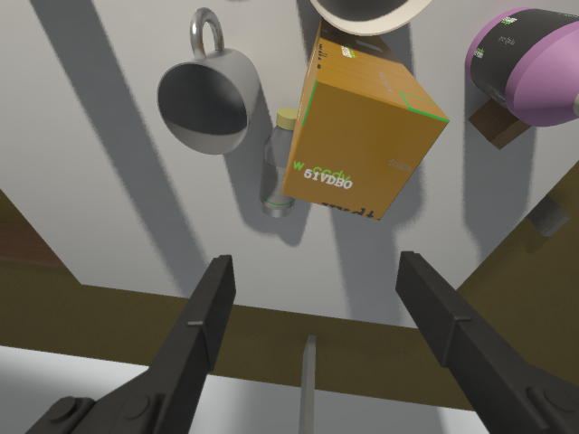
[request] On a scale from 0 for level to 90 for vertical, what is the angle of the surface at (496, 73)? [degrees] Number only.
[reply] 90
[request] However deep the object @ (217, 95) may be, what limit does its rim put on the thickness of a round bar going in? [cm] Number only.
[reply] 8.1
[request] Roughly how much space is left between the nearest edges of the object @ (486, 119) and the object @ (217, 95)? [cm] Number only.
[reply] 24.3
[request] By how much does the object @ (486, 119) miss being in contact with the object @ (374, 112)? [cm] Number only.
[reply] 14.0
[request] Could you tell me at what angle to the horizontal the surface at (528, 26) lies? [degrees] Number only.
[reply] 90
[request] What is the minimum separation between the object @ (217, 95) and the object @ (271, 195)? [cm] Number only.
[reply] 2.5
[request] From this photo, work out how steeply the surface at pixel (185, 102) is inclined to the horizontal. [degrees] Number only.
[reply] 86
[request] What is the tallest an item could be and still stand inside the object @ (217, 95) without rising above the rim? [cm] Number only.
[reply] 9.0
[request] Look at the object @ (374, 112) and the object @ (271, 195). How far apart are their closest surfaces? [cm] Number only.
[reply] 3.0
